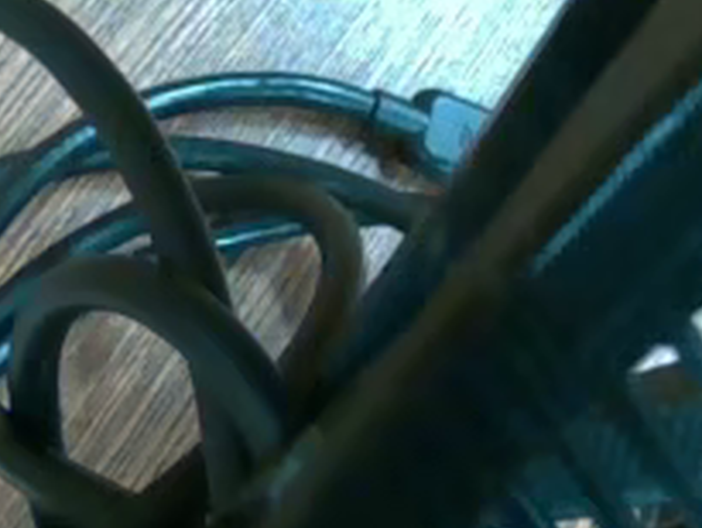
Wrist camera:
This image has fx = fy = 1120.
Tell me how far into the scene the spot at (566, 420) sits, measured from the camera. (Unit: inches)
Looks like 2.7 inches.
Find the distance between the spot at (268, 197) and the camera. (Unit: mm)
Its depth is about 176 millimetres.
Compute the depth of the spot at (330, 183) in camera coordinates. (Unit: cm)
That's 19.3 centimetres.
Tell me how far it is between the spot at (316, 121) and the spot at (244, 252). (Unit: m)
Around 0.028 metres.
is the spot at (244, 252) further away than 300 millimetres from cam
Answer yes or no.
no
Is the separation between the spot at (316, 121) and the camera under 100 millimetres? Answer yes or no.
no
